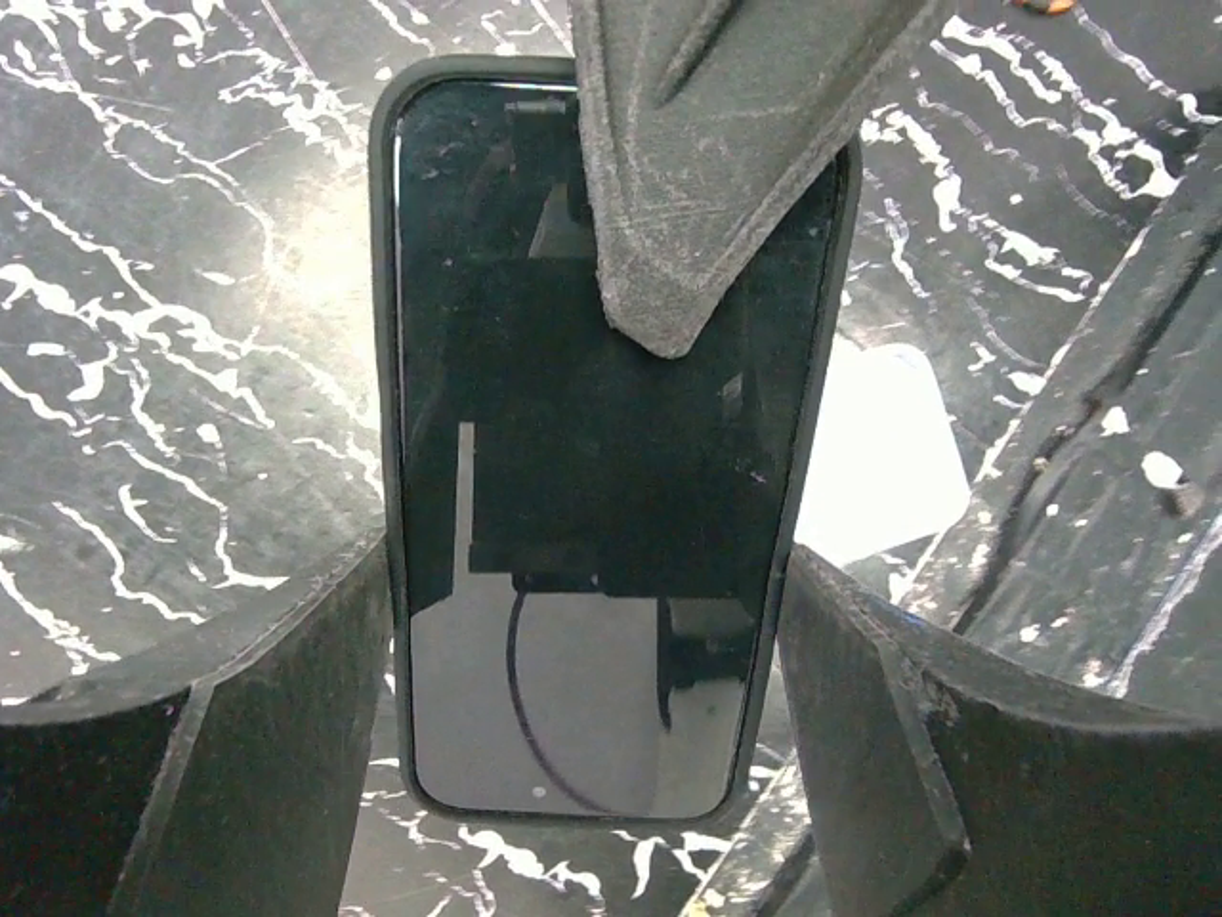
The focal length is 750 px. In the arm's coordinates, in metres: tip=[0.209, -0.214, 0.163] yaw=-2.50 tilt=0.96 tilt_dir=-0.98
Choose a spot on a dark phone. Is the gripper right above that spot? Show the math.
Dark phone: pixel (592, 476)
Where the gripper would land: (587, 555)
Error right in the image ≈ -0.001 m
Error up in the image ≈ 0.014 m
Image right, in the arm's axes = (cos(yaw), sin(yaw)) = (cos(-2.50), sin(-2.50)) = (-0.801, -0.598)
Image up, in the arm's axes = (-sin(yaw), cos(yaw)) = (0.598, -0.801)
Move = error right × image right + error up × image up = -0.001 × (-0.801, -0.598) + 0.014 × (0.598, -0.801) = (0.009, -0.011) m
New position = tip + move = (0.209, -0.214) + (0.009, -0.011) = (0.218, -0.225) m
Distance to move = √(0.009² + (-0.011)²) = 0.014 m
Lined up (within 0.02 m)? 0.014 < 0.02, so yes
